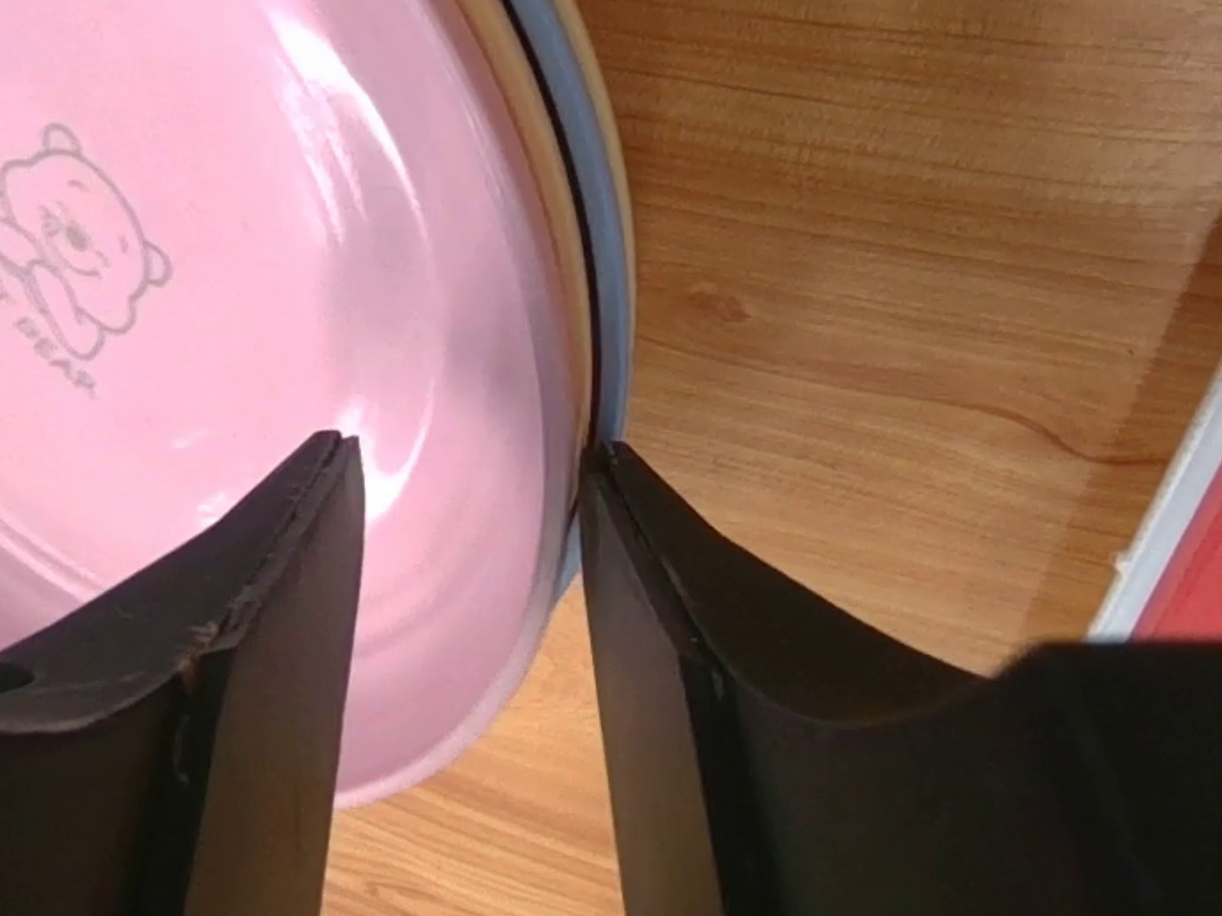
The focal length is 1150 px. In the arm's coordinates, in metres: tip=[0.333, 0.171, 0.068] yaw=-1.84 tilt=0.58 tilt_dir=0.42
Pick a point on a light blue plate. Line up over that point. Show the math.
Light blue plate: at (602, 221)
Spot straight below the gripper: (490, 419)
Error right in the image ~ 0.017 m
Error up in the image ~ 0.034 m
Image right, in the arm's axes = (cos(yaw), sin(yaw)) = (cos(-1.84), sin(-1.84)) = (-0.266, -0.964)
Image up, in the arm's axes = (-sin(yaw), cos(yaw)) = (0.964, -0.266)
Move = error right * image right + error up * image up = 0.017 * (-0.266, -0.964) + 0.034 * (0.964, -0.266) = (0.028, -0.025) m
Goal = tip + move = (0.333, 0.171) + (0.028, -0.025) = (0.361, 0.146) m
Length of the move = sqrt(0.028**2 + (-0.025)**2) = 0.038 m
Already lined up (within 0.02 m)? 0.038 >= 0.02, so no
